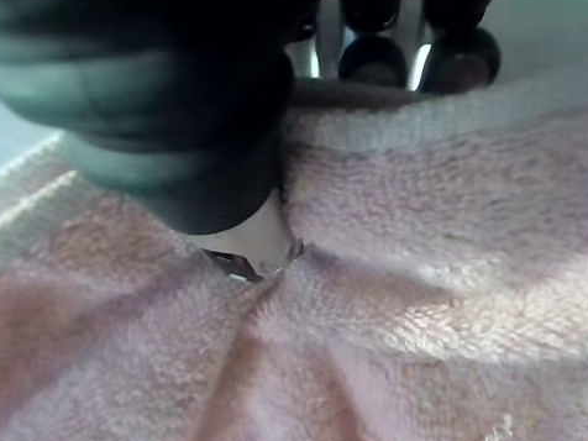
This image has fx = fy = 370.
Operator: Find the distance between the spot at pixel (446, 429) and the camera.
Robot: 9.2 centimetres
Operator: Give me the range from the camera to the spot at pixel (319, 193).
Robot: 7.7 centimetres
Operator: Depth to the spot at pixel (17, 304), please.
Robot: 9.7 centimetres
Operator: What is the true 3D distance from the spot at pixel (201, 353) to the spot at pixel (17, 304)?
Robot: 4.9 centimetres
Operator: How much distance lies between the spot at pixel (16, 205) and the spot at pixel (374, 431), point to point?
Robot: 10.6 centimetres
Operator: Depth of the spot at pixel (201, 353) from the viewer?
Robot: 9.8 centimetres
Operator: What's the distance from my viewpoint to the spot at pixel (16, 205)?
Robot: 9.1 centimetres
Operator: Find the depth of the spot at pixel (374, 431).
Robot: 9.7 centimetres
